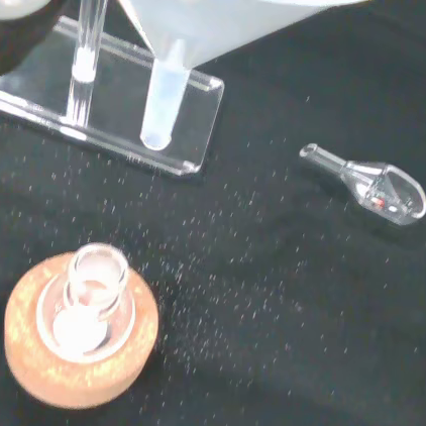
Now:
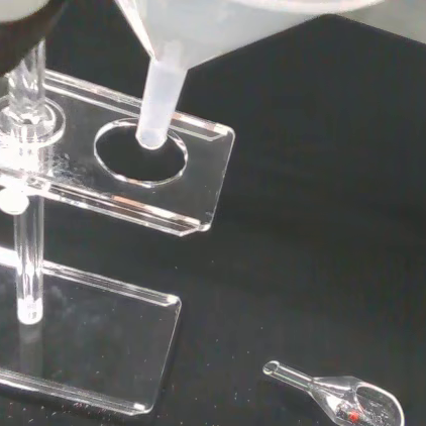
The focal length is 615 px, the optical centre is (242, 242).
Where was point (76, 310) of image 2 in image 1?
[125, 79]
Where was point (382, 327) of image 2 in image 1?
[408, 135]
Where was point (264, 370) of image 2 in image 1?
[301, 153]
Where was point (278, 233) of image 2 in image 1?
[313, 42]
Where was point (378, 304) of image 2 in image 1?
[405, 116]
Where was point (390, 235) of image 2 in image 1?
[418, 59]
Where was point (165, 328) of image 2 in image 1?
[208, 107]
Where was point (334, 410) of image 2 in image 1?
[362, 195]
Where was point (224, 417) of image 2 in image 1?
[264, 187]
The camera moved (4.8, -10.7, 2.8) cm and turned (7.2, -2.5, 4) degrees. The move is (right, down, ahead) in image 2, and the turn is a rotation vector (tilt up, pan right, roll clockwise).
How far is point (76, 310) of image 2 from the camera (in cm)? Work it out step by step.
In image 1: (125, 79)
Lens distortion: small
With the camera's turn undone = (125, 79) rotated by (-7.2, 2.5, -4) degrees = (147, 168)
Parallax in y = 168 - 310 = -142 px
Pixels from centre = 168 - 242 = -74 px
Depth = (focal length × move down - pixels from centre × move ahead) / parallax = (615 × (-10.7) - (-74) × 2.8) / (-142) = (-6580.5 - (-207.2)) / (-142) = -6373.3 / (-142) = 44.9 cm
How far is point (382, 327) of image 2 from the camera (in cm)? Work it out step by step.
In image 1: (408, 135)
Lens distortion: small
With the camera's turn undone = (408, 135) rotated by (-7.2, 2.5, -4) degrees = (429, 200)
Parallax in y = 200 - 327 = -127 px
Pixels from centre = 200 - 242 = -42 px
Depth = (focal length × move down - pixels from centre × move ahead) / parallax = (615 × (-10.7) - (-42) × 2.8) / (-127) = (-6580.5 - (-117.6)) / (-127) = -6462.9 / (-127) = 50.9 cm
